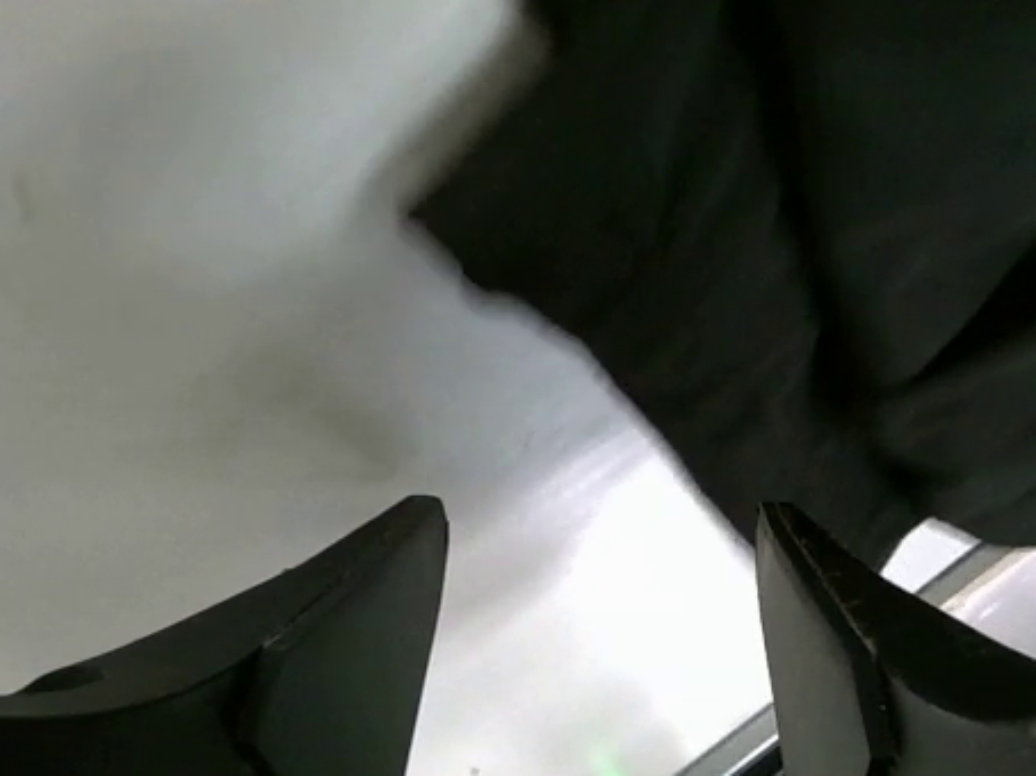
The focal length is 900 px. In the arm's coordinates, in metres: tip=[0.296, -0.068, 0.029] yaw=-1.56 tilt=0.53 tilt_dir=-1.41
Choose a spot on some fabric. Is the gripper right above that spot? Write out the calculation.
Fabric: at (948, 188)
Spot straight below the gripper: (542, 441)
Error right in the image ~ 0.048 m
Error up in the image ~ 0.054 m
Image right, in the arm's axes = (cos(yaw), sin(yaw)) = (cos(-1.56), sin(-1.56)) = (0.011, -1.000)
Image up, in the arm's axes = (-sin(yaw), cos(yaw)) = (1.000, 0.011)
Move = error right * image right + error up * image up = 0.048 * (0.011, -1.000) + 0.054 * (1.000, 0.011) = (0.055, -0.047) m
Target = tip + move = (0.296, -0.068) + (0.055, -0.047) = (0.351, -0.115) m
Distance to move = sqrt(0.055**2 + (-0.047)**2) = 0.072 m
Lined up (within 0.02 m)? 0.072 >= 0.02, so no
